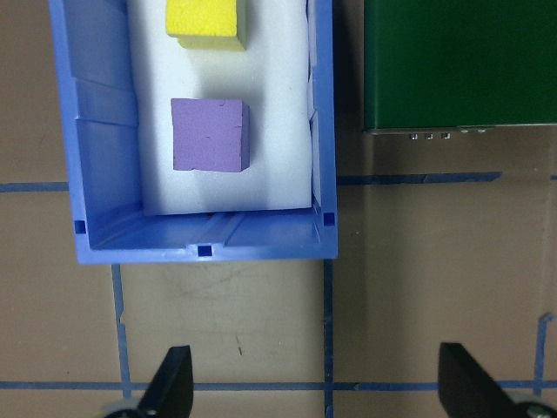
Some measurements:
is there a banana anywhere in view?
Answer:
No, no banana.
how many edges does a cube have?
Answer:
12 edges
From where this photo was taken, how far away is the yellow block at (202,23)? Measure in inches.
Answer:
11.5
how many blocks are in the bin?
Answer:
Two
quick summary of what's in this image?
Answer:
Looking down from a gripper at a blue plastic bin with a white liner holding a yellow block and a purple block, next to a green box-like object on a brown surface marked with blue tape.
